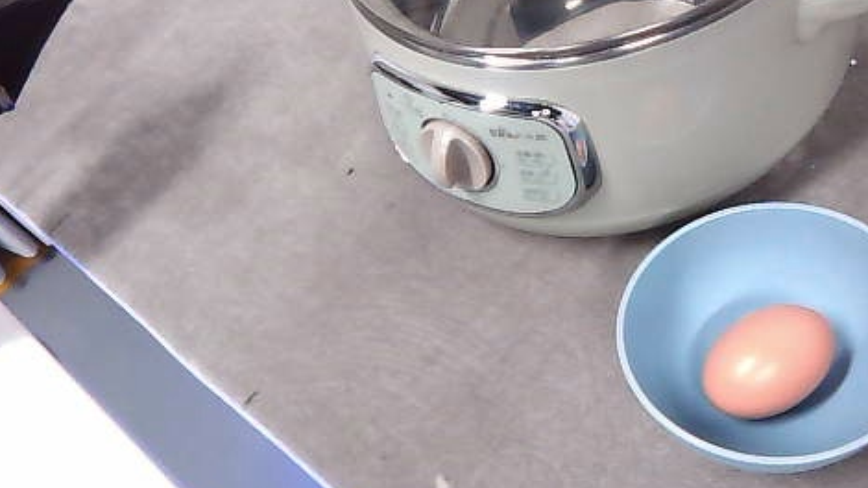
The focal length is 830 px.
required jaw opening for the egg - 2 inches.
